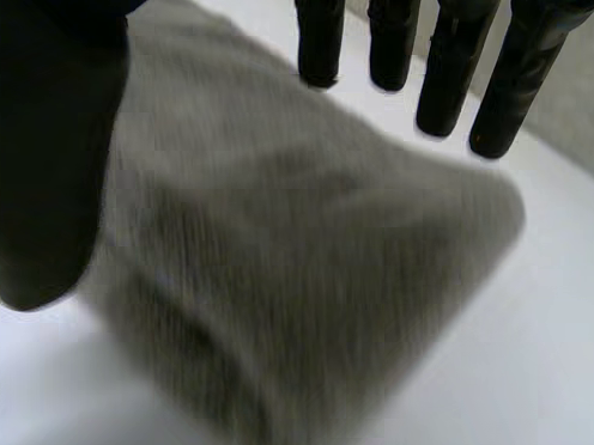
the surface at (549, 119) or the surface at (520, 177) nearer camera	the surface at (520, 177)
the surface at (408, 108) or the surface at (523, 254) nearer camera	the surface at (523, 254)
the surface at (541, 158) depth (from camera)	567 mm
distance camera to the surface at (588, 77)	564 mm
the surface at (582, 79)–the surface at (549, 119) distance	57 mm
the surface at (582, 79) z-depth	569 mm
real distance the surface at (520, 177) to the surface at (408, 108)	144 mm
